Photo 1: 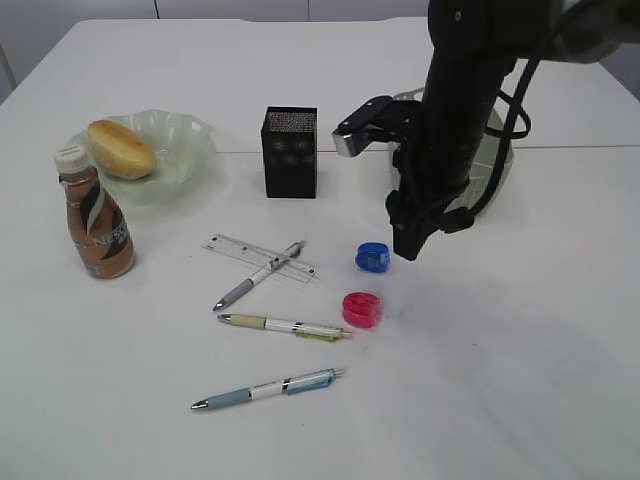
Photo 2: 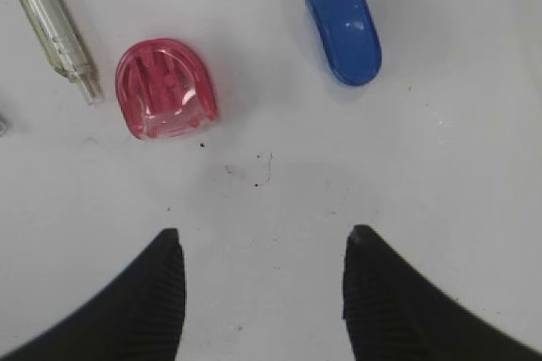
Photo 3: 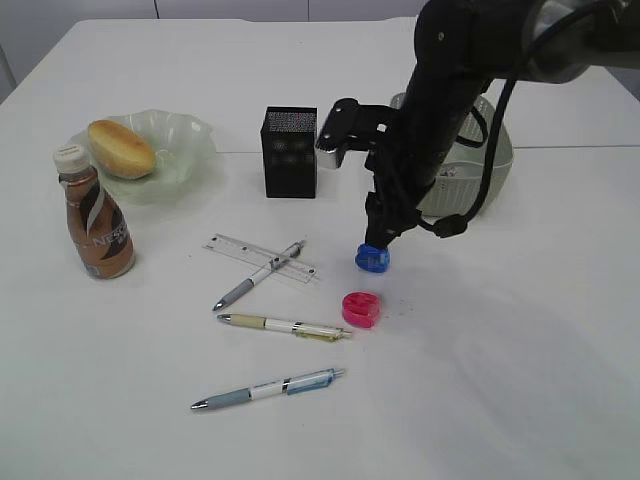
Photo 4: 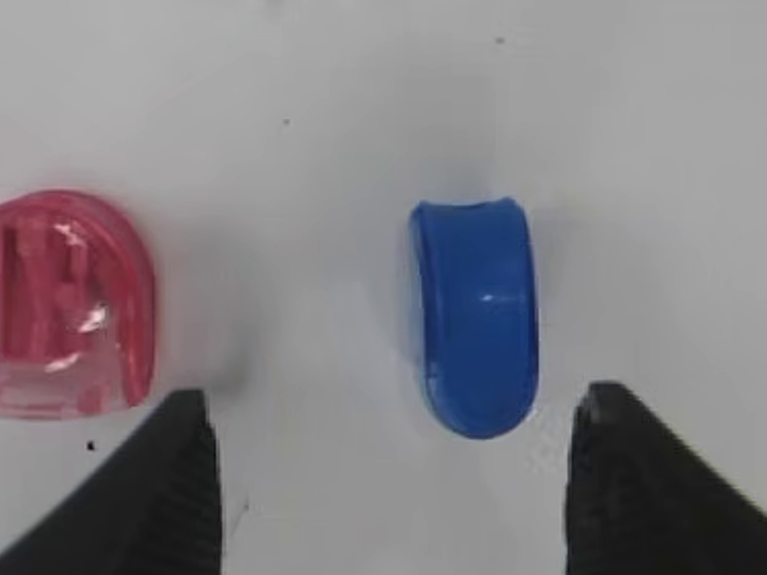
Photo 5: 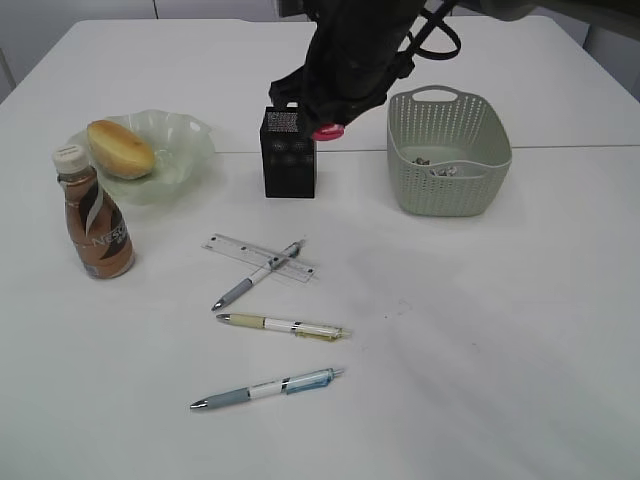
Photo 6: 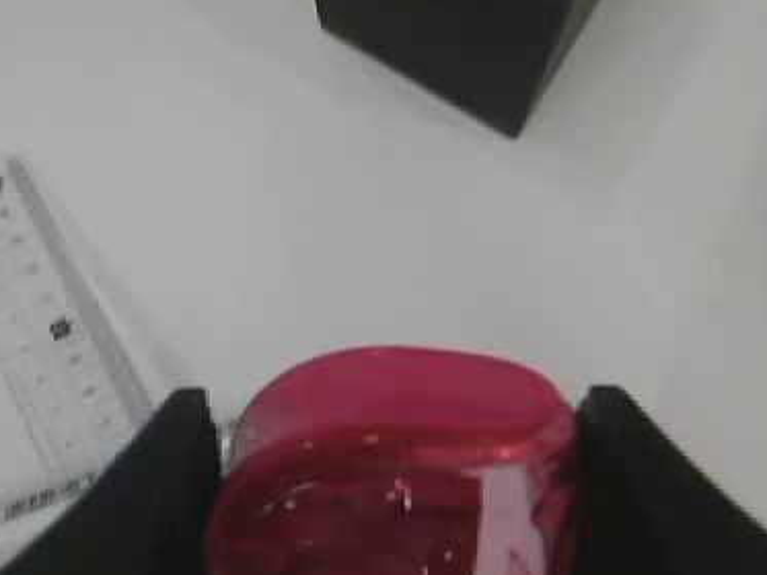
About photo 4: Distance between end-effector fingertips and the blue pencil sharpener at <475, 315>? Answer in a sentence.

The separation between the fingertips and the blue pencil sharpener at <475, 315> measures 4.5 cm.

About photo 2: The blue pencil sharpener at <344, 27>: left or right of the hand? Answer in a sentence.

Compared with the jaws, the blue pencil sharpener at <344, 27> is off to the right.

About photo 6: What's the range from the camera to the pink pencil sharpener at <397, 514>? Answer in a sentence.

Relative to the camera, the pink pencil sharpener at <397, 514> sits at a depth of 10.0 cm.

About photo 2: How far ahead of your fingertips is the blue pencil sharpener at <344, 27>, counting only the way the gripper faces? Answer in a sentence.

Counting only the direction the gripper points, the blue pencil sharpener at <344, 27> is ahead of the jaw tips by 6.4 cm.

